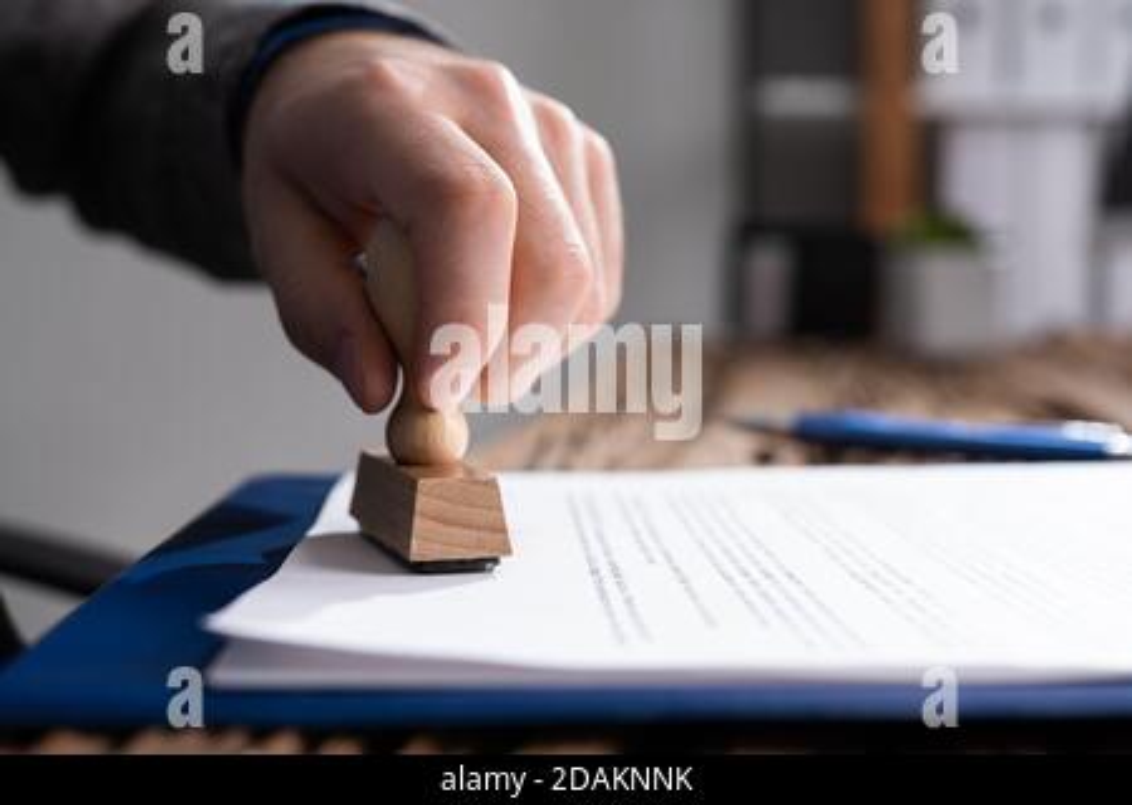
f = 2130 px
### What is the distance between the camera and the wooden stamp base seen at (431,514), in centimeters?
49.8 centimeters.

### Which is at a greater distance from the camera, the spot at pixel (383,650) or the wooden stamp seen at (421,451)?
The wooden stamp seen at (421,451).

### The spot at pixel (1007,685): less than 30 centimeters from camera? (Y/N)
N.

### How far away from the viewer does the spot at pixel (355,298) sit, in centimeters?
55.6 centimeters.

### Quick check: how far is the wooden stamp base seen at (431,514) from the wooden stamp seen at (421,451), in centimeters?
3.0 centimeters.

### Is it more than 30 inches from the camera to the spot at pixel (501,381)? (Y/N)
N.

